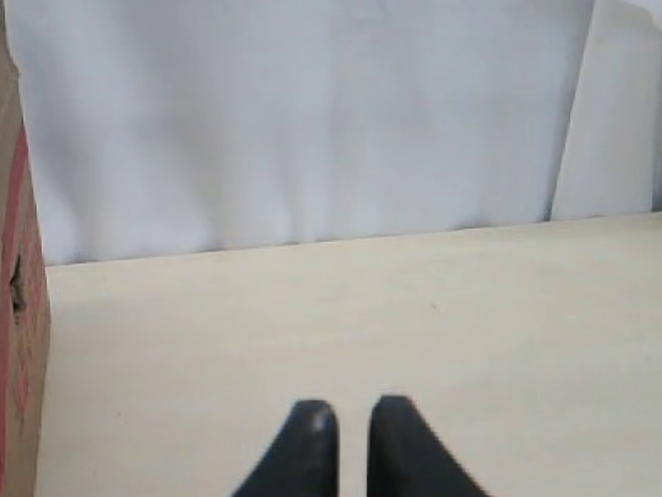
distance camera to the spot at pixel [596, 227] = 76.7 cm
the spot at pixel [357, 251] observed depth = 71.3 cm
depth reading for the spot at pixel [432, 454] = 9.7 cm
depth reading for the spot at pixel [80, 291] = 64.1 cm
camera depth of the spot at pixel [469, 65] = 68.0 cm
